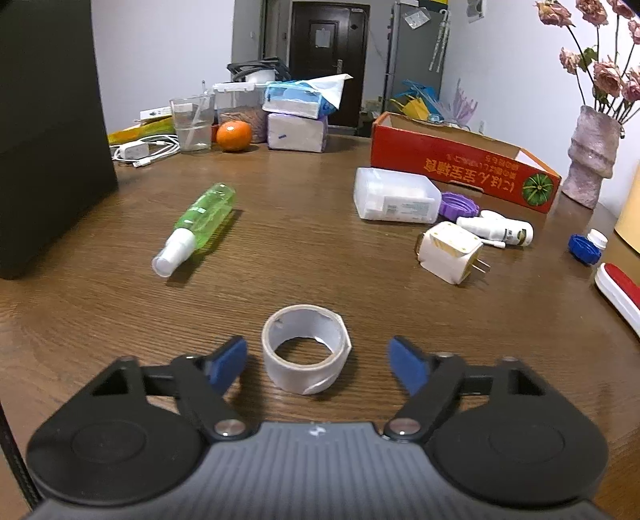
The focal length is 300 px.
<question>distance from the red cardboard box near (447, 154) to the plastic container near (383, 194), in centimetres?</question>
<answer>Around 20.3cm</answer>
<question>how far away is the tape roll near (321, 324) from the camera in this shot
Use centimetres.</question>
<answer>Around 16.6cm</answer>
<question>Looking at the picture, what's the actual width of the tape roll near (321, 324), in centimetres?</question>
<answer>Around 4.4cm</answer>
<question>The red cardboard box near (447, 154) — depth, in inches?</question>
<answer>Around 15.6in</answer>
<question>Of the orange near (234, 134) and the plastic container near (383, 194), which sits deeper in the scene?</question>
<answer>The orange</answer>
